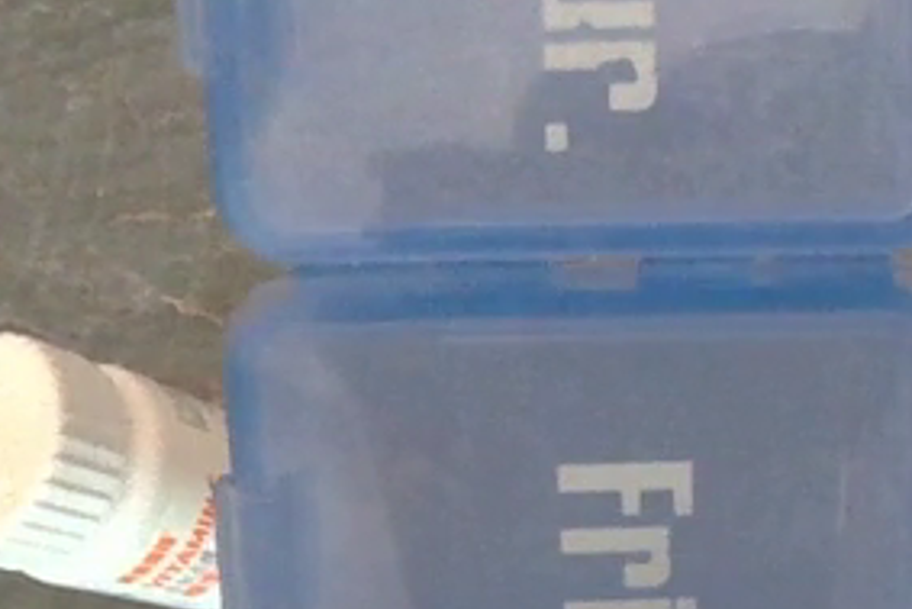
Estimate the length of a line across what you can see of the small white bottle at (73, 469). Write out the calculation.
Real size ~ 4.1 cm
Endpoints: (45, 582), (100, 366)
Size in pixels = sqrt((100 - 45)**2 + (582 - 366)**2) = 223 px
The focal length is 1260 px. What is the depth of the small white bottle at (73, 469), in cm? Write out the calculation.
Depth = focal length * real size / size in pixels = 1260 * 4.1 / 223 = 23.2 cm
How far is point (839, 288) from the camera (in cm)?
6.5
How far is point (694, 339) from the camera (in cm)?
6.4
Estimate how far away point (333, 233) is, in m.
0.064
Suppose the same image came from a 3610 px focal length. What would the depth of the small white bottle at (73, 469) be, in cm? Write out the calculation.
Depth = focal length * real size / size in pixels = 3610 * 4.1 / 223 = 66.4 cm
